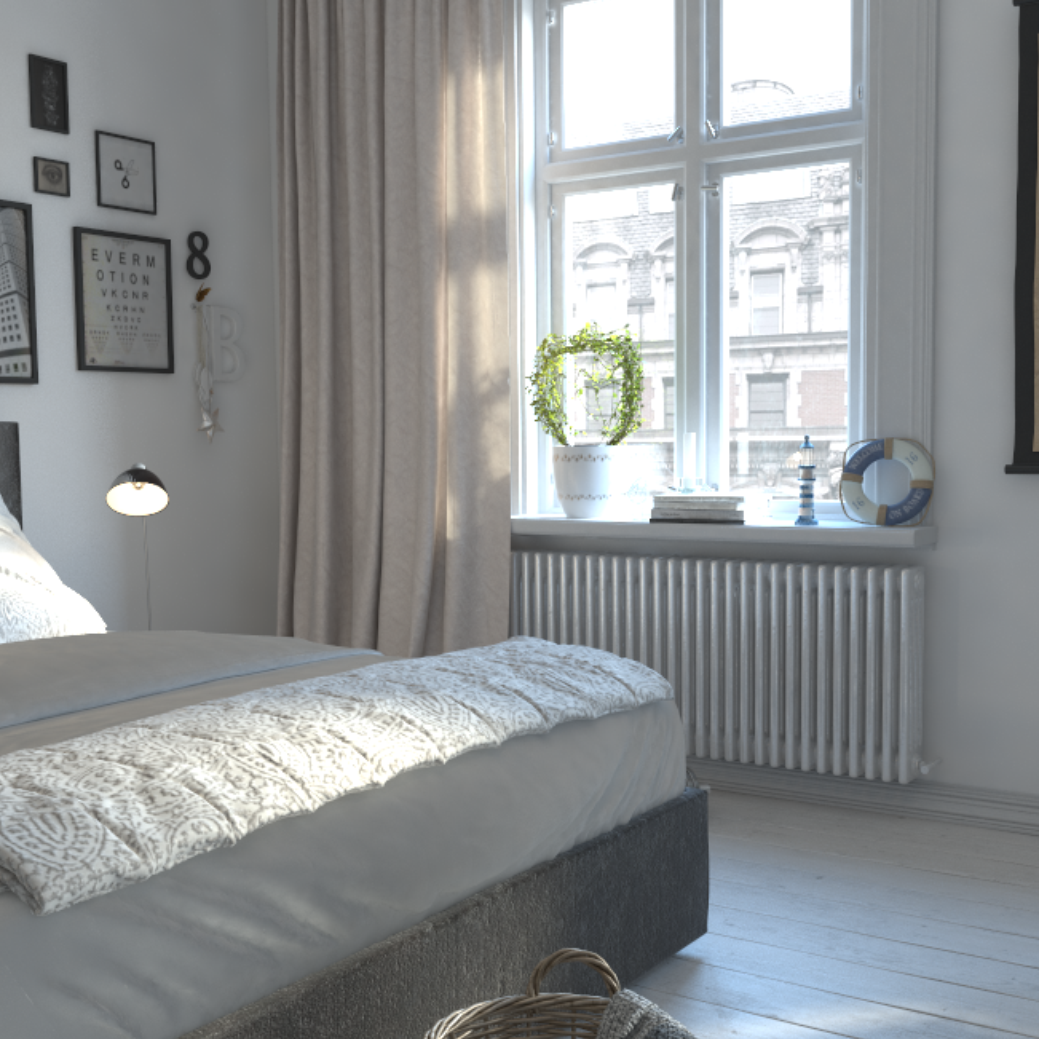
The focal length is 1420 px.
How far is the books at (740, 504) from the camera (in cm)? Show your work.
Opposite edges: (653, 504), (771, 504)
Physical size ≈ 32.5 cm
Apparent size = 771 − 653 = 118 px
Depth = focal length × physical size ÷ apparent size = 1420 × 32.5 ÷ 118 = 391.1 cm
